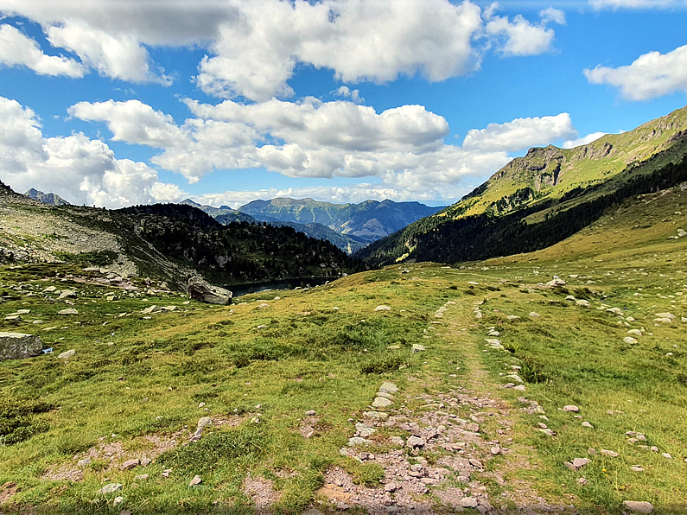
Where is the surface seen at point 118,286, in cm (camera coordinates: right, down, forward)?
(-2990, 391, 4441)

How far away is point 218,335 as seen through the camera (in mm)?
22786

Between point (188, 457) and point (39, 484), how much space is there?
127 inches

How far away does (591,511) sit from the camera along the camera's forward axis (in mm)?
7457

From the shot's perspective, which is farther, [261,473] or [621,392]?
[621,392]

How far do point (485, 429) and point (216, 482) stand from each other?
26.5 ft

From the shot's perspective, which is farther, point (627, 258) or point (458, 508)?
point (627, 258)

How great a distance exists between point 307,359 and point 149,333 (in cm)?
1298

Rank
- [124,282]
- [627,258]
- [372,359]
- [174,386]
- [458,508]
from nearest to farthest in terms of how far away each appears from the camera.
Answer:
[458,508] → [174,386] → [372,359] → [124,282] → [627,258]

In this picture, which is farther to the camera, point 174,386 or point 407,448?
point 174,386

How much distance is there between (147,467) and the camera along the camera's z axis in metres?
8.33

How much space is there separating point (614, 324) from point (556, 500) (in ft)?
70.1

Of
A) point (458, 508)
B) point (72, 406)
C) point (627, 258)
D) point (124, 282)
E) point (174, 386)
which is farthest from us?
point (627, 258)

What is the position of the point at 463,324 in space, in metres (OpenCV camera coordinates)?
(8.06, 4.71, 25.88)

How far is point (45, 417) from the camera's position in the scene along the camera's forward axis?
11.3 metres

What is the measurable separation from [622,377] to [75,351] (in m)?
26.9

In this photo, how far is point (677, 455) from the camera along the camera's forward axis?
9935mm

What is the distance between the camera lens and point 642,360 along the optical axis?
59.1 ft

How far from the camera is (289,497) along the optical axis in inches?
288

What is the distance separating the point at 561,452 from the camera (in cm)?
1007

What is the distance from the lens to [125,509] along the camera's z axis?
21.9ft

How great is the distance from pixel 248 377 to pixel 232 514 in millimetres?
9456

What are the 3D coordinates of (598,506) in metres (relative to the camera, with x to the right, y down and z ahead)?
(4.97, 4.97, 7.66)
